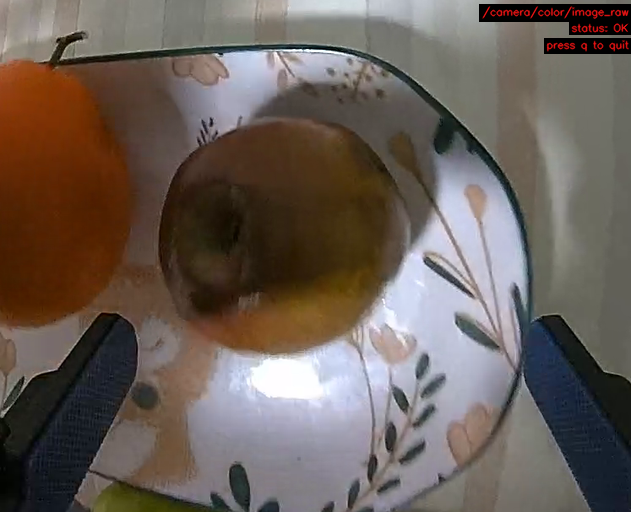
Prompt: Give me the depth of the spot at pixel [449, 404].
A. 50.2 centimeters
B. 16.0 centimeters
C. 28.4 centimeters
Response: B

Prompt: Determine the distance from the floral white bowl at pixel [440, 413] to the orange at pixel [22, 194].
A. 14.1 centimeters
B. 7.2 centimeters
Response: A

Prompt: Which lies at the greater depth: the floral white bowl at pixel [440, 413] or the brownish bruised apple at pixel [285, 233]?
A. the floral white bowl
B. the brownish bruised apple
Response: A

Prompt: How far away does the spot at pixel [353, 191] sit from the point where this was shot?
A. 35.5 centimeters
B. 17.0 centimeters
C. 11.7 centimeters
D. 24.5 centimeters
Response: C

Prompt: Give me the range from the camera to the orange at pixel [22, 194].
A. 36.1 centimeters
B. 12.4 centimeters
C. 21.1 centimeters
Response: B

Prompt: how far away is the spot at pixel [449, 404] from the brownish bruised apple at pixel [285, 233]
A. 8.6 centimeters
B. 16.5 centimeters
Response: A

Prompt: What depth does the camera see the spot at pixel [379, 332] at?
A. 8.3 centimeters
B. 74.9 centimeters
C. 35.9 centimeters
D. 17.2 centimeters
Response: D

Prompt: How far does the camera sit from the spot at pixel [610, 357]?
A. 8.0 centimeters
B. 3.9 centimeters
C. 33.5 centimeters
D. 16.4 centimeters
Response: D

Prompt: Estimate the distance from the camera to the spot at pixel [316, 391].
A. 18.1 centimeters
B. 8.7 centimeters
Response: A

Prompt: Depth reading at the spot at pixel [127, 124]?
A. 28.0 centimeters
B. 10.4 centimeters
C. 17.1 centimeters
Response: C

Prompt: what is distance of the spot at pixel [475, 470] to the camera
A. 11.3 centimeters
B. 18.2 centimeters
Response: B

